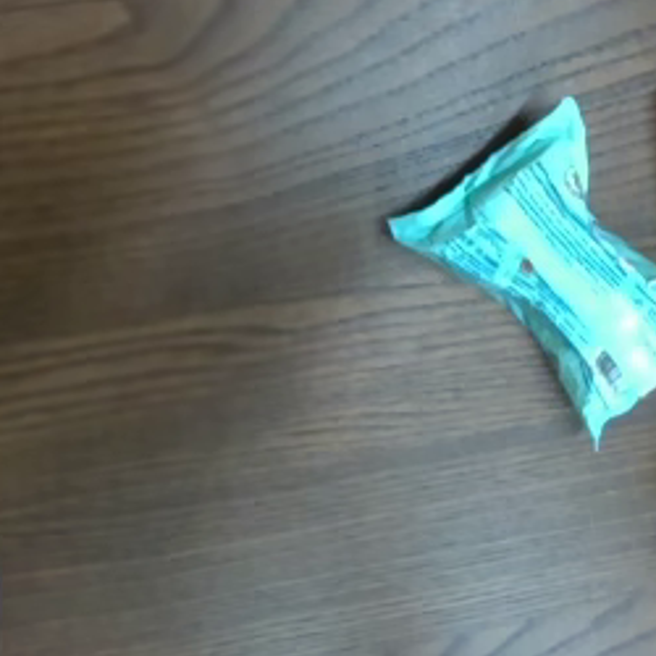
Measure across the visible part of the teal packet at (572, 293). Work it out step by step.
Actual size ≈ 11.2 cm
Endpoints: (482, 165), (643, 395)
Size in the image = √((643 - 482)² + (395 - 165)²) = 281 px
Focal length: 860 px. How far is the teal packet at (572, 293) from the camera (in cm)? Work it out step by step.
Distance = focal length · actual size / size in the image = 860 · 11.2 / 281 = 34.3 cm
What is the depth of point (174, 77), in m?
0.326
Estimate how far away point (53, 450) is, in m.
0.341
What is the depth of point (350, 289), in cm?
34.8
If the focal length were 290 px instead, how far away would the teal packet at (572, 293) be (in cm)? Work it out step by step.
Distance = focal length · actual size / size in the image = 290 · 11.2 / 281 = 11.6 cm
